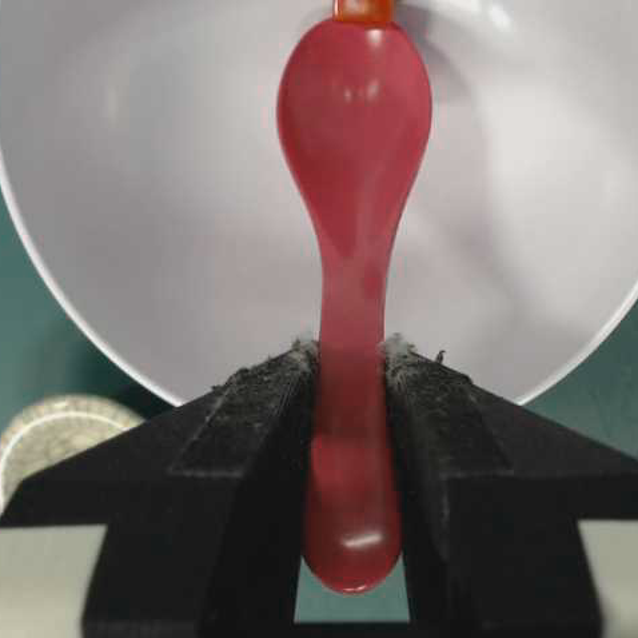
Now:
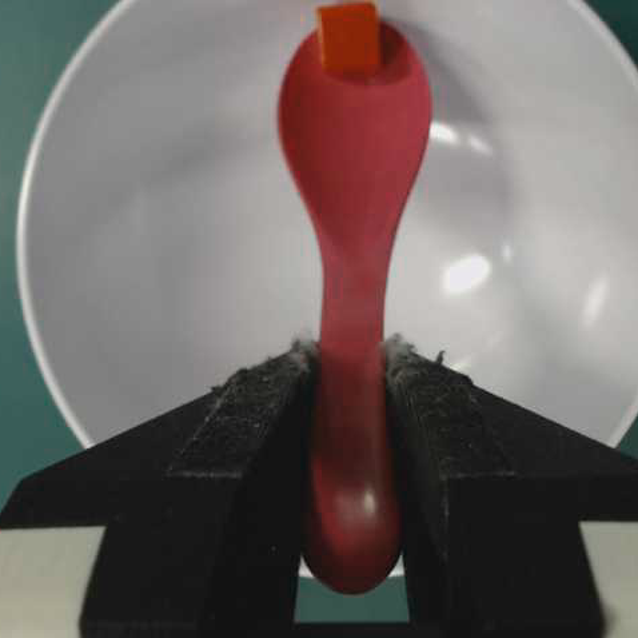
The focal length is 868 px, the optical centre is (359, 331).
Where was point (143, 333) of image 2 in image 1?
[120, 180]
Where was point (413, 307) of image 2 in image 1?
hidden
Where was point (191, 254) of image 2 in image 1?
[172, 92]
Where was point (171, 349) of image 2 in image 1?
[150, 197]
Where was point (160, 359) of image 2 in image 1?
[138, 209]
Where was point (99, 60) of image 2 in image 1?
out of view
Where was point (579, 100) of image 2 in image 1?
out of view
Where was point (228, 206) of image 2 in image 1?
[214, 39]
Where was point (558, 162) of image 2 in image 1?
[578, 29]
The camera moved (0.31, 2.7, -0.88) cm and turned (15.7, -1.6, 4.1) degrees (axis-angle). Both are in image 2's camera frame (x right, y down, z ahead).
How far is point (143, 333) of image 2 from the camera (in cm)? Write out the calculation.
Same point in image 1: (120, 180)
Lens distortion: small
Corrected for the turn = (120, 180) rotated by (-15.7, 1.6, -4.1) degrees = (146, 436)
Disparity in y = 436 − 333 = 103 px
Pixels from centre = 436 − 331 = 105 px
Depth = (focal length × move down − pixels from centre × move ahead) ÷ disparity = (868 × 2.7 − 105 × (-0.88)) ÷ 103 = (2343.6 − (-92.4)) ÷ 103 = 2436 ÷ 103 = 23.7 cm
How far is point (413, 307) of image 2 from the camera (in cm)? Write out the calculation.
Same point in image 1: hidden, so can't triangulate
Estimated depth ≈ 25.5 cm
